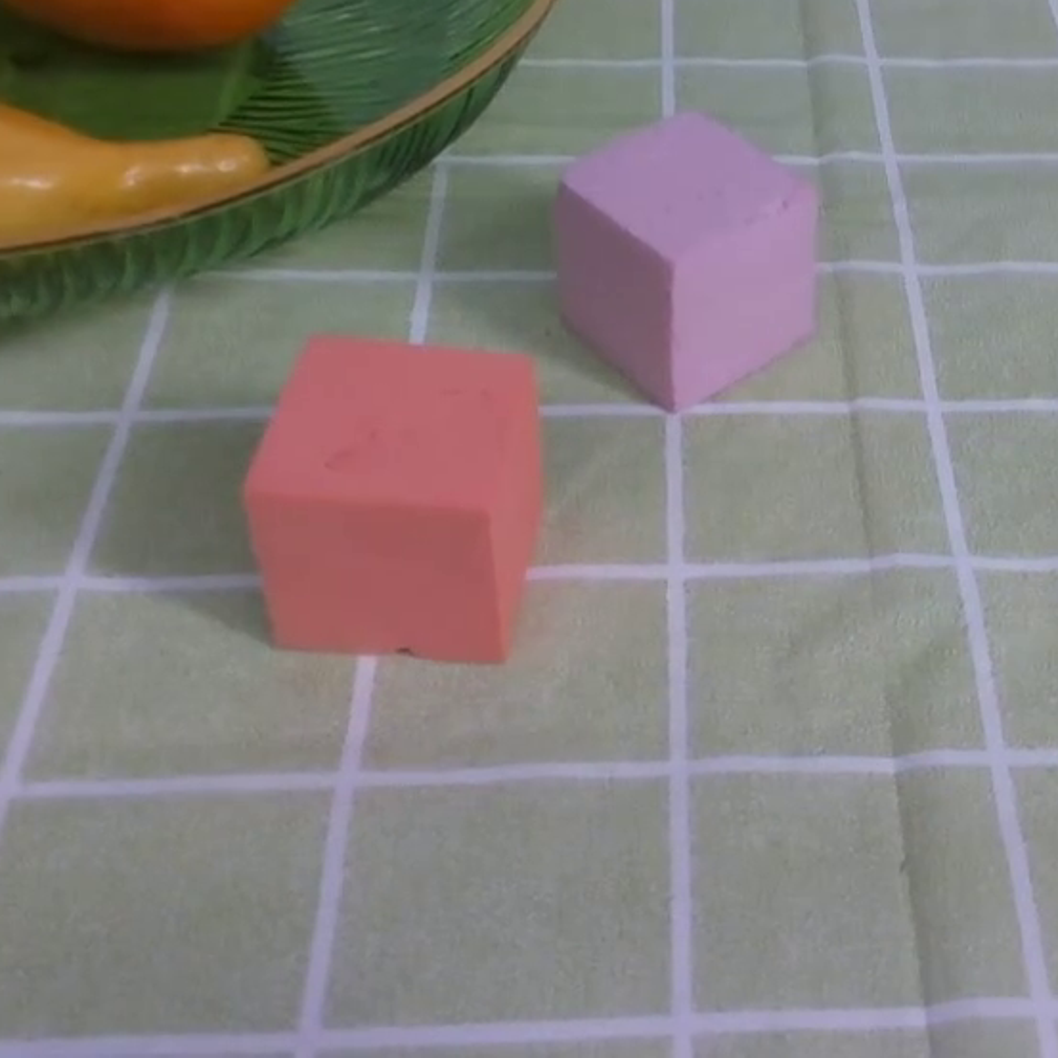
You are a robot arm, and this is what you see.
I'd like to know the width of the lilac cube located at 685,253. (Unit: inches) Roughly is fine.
approx. 2 inches
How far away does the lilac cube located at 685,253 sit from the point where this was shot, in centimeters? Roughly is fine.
approx. 30 centimeters
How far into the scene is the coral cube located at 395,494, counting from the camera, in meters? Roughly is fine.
approx. 0.25 meters
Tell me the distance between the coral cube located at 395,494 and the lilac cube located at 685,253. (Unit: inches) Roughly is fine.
approx. 3 inches
